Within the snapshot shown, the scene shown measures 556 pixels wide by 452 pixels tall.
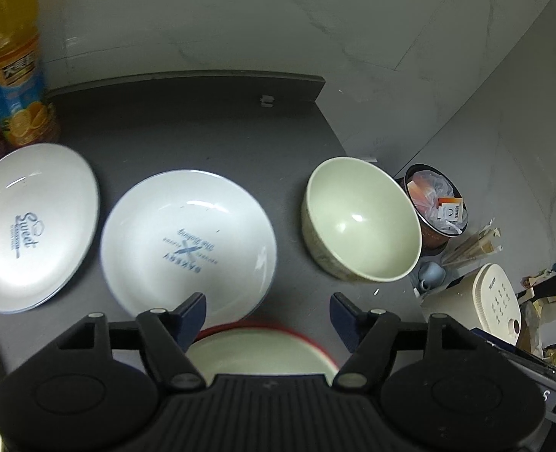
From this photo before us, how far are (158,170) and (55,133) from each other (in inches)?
6.01

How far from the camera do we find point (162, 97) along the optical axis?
34.4 cm

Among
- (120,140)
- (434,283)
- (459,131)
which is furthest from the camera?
(459,131)

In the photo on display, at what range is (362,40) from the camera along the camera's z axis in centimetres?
38.2

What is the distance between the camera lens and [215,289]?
26.3cm

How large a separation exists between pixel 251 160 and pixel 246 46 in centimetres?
16.7

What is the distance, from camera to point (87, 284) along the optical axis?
0.734 ft

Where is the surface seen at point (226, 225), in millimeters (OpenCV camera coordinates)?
(-54, -1, 292)

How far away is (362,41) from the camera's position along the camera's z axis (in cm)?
38.3

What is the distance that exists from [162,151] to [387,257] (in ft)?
0.980

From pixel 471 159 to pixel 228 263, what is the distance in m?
0.774

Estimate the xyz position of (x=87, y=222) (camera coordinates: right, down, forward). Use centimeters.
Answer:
(-18.0, -0.3, 22.4)

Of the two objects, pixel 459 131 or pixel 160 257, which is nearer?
pixel 160 257

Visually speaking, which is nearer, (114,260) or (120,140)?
(114,260)

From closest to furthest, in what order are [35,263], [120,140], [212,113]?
[35,263], [120,140], [212,113]

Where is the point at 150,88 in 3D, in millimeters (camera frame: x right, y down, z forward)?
(-171, -187, 325)

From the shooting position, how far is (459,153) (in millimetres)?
710

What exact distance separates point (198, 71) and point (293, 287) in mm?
312

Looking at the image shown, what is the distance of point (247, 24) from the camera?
11.95 inches

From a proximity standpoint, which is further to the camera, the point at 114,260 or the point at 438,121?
the point at 438,121

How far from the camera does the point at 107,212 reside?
26.2cm

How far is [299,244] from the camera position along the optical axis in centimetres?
32.2

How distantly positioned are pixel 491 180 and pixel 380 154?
34.9 centimetres
